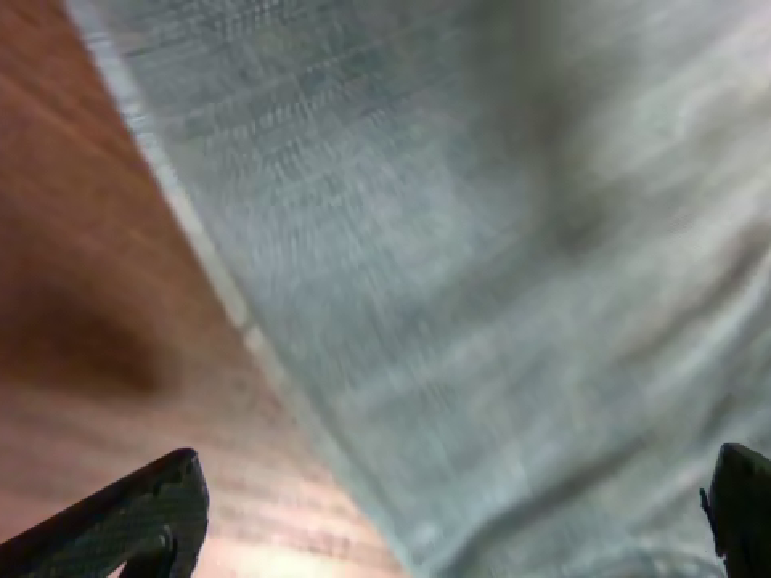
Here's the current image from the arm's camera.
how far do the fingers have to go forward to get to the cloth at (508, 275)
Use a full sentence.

In the gripper's forward direction, the gap from the tips to the cloth at (508, 275) measures 59 mm.

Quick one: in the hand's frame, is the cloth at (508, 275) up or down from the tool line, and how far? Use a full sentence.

In the gripper frame, the vertical correction needed to align with the cloth at (508, 275) is 13 mm up.

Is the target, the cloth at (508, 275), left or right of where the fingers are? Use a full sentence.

To line up with the cloth at (508, 275), the gripper must shift right.

